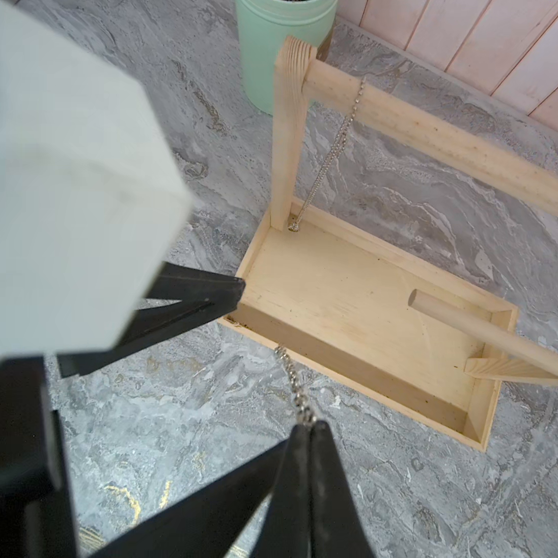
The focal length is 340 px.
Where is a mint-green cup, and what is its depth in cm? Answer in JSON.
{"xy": [272, 20], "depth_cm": 32.0}
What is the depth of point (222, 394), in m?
0.36
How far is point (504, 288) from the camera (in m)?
0.43
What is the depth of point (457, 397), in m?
0.39
